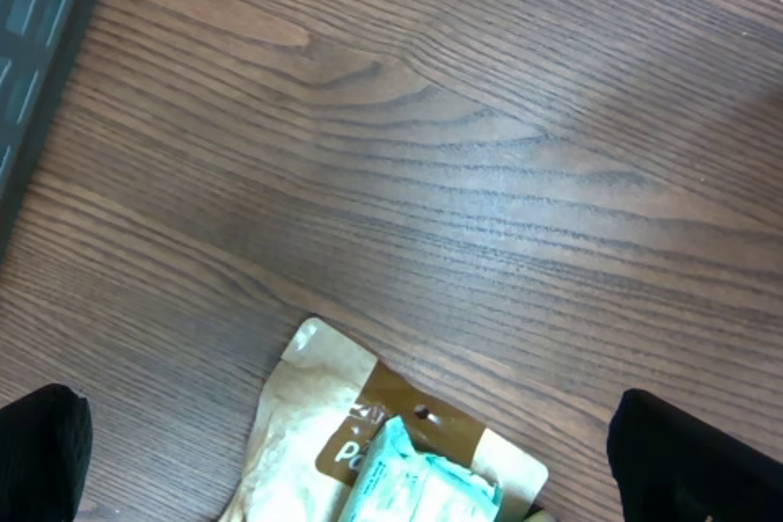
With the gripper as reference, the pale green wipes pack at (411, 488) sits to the right.
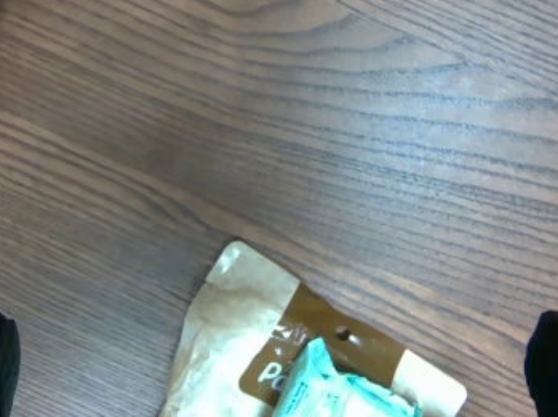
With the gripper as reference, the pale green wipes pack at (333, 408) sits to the right.
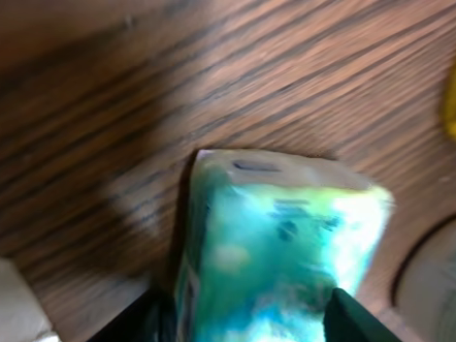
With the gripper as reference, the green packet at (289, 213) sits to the right.
